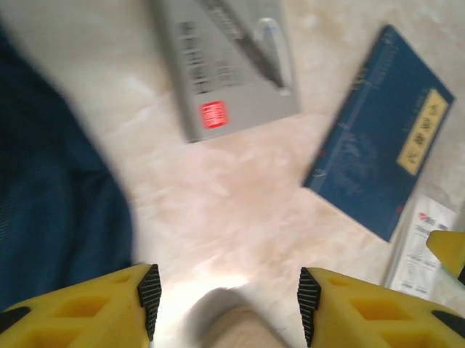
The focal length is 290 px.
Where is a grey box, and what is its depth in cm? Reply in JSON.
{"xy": [226, 65], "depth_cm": 18.6}
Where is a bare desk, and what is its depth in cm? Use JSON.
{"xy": [219, 196], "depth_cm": 23.0}
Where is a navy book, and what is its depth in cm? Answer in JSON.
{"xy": [381, 138], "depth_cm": 28.2}
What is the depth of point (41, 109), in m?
0.170
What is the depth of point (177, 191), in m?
0.216
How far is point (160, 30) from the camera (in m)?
0.187
